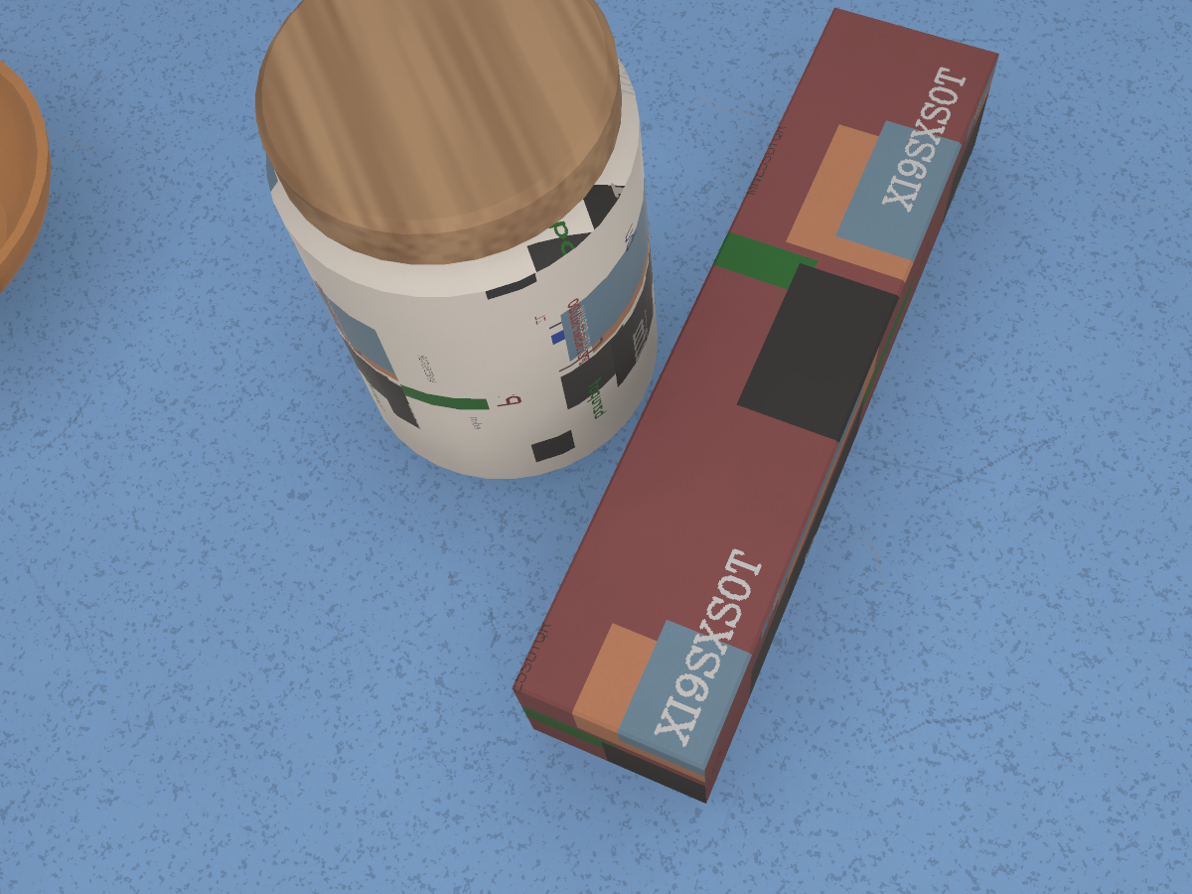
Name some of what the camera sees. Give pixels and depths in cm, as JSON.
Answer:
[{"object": "jar", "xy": [470, 218], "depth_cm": 26.5}]

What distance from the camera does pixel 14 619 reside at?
368mm

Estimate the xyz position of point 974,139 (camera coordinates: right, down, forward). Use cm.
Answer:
(10.8, -8.7, 39.6)

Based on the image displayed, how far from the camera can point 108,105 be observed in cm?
43.7

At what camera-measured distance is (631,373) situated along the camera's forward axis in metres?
0.35

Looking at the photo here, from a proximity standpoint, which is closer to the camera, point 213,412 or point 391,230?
point 391,230

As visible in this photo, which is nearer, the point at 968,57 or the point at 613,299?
the point at 613,299

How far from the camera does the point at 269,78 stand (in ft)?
0.93

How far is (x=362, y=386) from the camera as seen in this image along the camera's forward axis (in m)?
0.39

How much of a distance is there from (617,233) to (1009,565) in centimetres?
13.7

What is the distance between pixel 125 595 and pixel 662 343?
0.16 m

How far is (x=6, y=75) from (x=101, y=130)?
36 mm

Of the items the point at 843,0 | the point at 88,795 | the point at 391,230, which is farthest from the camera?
the point at 843,0

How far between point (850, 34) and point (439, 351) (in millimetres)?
153

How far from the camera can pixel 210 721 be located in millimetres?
352

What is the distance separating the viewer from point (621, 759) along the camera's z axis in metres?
0.33

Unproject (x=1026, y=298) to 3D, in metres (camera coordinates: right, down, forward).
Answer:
(0.118, -0.041, 0.382)

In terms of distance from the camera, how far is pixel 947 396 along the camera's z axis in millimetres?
372
